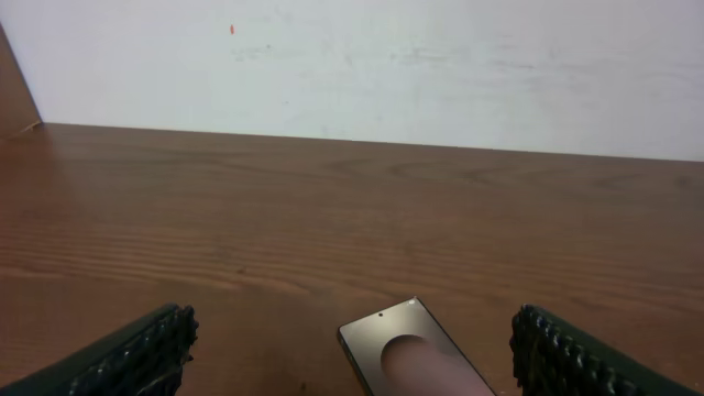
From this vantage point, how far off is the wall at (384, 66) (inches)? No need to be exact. About 22 in.
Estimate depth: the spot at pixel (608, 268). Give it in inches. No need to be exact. About 14 in.
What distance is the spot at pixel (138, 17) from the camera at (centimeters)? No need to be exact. About 53 cm.
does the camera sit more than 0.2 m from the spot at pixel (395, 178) Yes.
